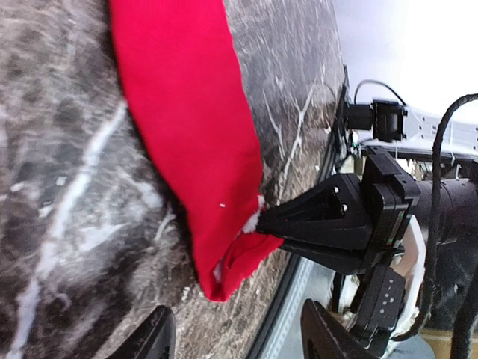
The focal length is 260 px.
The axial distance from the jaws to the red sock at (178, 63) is 2.1 in.
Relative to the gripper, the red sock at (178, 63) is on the left.
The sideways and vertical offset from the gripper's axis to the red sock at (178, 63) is 1.0 in to the left and 3.5 in up.
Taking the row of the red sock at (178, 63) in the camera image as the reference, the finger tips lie below it.
